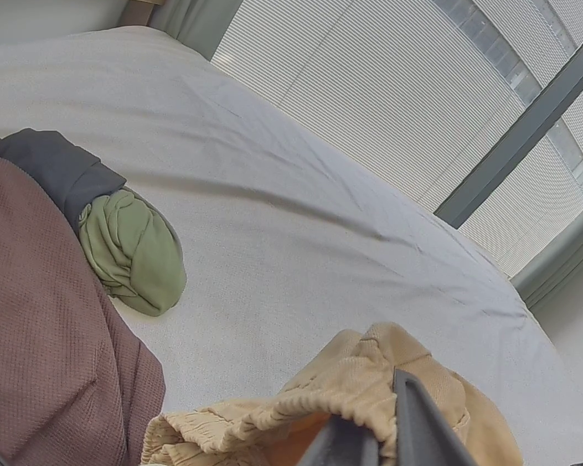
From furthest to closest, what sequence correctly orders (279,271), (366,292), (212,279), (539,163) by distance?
(539,163) → (366,292) → (279,271) → (212,279)

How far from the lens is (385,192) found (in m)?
1.035

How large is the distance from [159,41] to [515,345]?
1.450 meters

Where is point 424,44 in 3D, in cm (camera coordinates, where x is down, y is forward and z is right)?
(-80.7, 97.5, 51.1)

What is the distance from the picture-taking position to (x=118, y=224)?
0.267 metres

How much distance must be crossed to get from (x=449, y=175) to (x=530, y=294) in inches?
40.23

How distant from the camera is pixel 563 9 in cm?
72.5

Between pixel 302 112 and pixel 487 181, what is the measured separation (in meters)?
0.957

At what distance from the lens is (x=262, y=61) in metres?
1.079

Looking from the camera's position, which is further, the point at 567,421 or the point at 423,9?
the point at 423,9

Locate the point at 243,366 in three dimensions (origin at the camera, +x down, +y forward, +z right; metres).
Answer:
(0.130, 0.277, -0.052)

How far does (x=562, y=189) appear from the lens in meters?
1.161

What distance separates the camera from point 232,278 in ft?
1.165

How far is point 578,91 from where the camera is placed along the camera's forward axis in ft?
2.710

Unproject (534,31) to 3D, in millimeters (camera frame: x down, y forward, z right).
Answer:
(-981, 836, 1067)

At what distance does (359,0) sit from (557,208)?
63.23 inches

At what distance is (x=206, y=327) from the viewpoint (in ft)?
0.950

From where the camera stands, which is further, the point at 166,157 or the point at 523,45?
the point at 523,45

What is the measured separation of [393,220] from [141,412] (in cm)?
78.1

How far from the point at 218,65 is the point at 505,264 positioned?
1.928m

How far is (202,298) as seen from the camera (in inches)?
12.34

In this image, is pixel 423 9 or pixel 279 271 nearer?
pixel 279 271

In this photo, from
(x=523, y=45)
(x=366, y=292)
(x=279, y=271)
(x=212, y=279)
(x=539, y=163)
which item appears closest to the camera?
(x=212, y=279)
